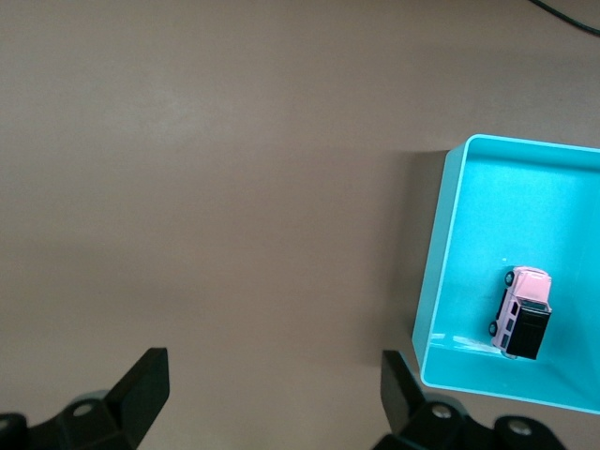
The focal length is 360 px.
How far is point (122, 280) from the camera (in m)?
0.583
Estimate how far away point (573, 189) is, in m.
0.513
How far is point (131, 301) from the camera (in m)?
0.587
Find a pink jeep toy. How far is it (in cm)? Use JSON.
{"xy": [517, 328], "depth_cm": 50.0}
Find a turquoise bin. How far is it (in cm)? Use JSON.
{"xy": [517, 202], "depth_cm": 52.2}
